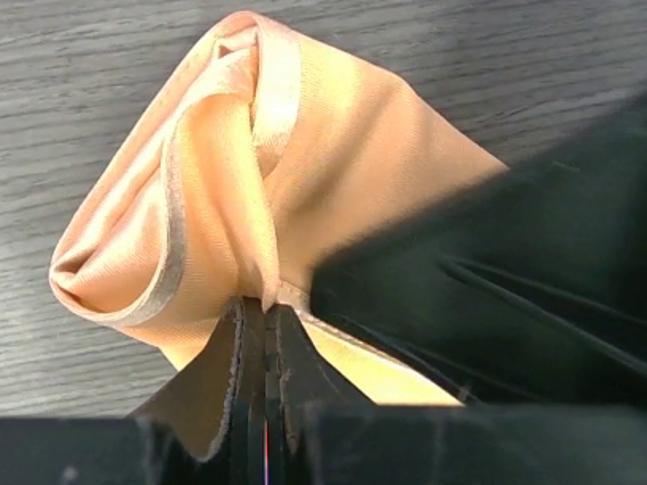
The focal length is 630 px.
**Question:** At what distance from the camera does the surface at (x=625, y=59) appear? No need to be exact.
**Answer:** 7 in

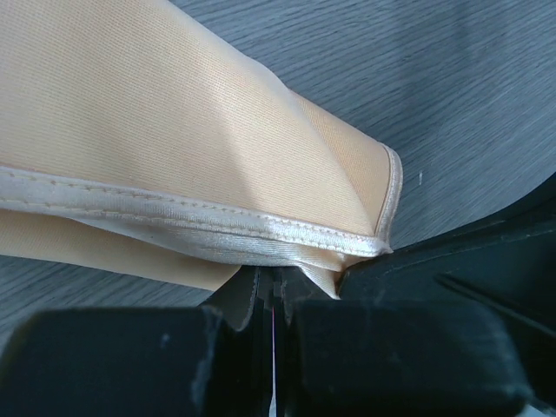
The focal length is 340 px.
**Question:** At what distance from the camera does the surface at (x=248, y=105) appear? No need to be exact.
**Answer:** 4 in

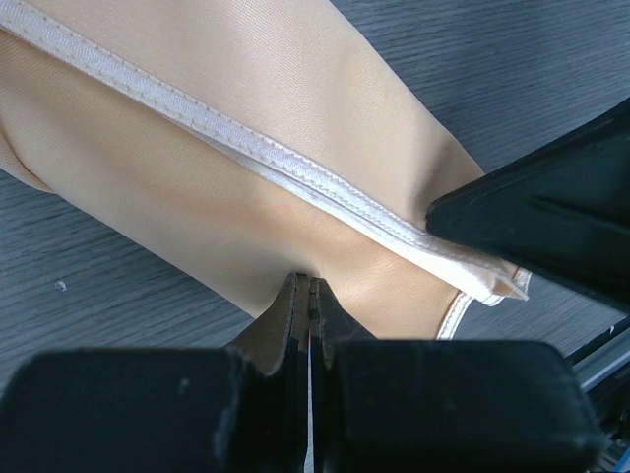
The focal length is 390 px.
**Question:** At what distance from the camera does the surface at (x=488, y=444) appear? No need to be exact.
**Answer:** 1 in

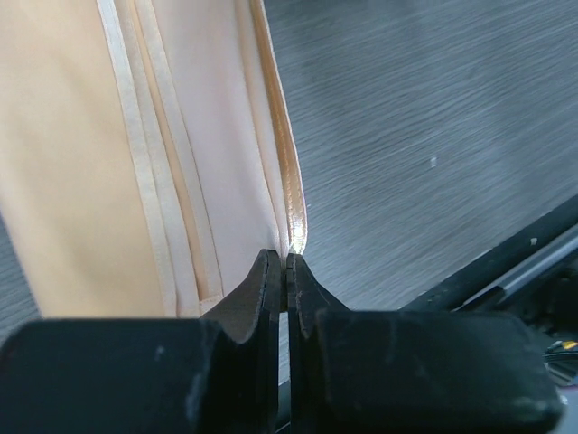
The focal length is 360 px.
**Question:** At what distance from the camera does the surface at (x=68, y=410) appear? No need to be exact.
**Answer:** 1 in

